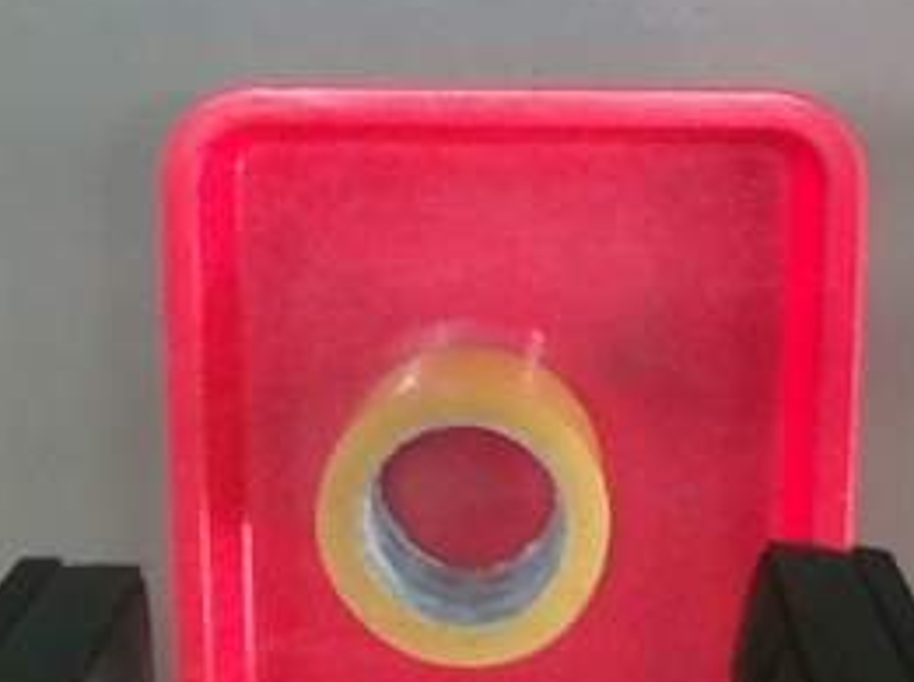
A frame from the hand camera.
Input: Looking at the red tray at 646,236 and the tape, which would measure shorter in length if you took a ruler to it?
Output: the tape
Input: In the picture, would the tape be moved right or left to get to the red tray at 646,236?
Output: right
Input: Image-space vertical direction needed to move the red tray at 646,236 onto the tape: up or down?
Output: down
